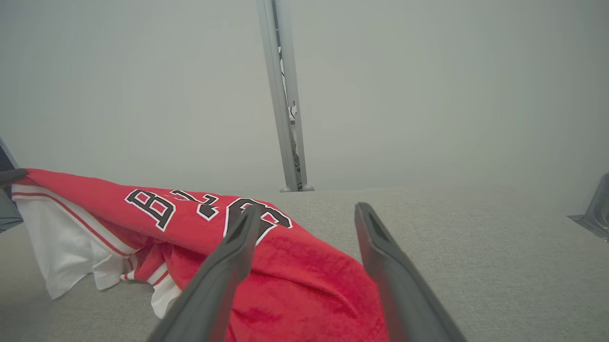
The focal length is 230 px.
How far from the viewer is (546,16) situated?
1.682ft

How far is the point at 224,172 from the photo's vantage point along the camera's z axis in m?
0.75

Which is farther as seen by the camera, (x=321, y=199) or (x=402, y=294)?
(x=321, y=199)

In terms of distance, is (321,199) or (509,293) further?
(321,199)

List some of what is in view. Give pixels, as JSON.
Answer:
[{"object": "grey bracket", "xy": [594, 214]}]

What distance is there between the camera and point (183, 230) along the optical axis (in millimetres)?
215

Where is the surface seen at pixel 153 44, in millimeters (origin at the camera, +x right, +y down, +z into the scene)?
(-392, -381, 599)

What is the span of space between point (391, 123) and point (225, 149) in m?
0.49

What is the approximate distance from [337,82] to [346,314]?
1.904ft

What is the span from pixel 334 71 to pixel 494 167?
548 millimetres

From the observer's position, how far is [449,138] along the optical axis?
660mm

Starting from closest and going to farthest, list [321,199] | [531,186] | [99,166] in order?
[321,199] → [531,186] → [99,166]

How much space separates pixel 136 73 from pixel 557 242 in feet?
3.05

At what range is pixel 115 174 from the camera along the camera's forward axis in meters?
0.78

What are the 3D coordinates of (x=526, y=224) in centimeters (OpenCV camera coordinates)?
(29.3, 4.5, 30.0)

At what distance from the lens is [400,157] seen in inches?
27.41

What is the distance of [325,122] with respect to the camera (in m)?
0.67

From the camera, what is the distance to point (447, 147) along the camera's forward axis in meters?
0.67
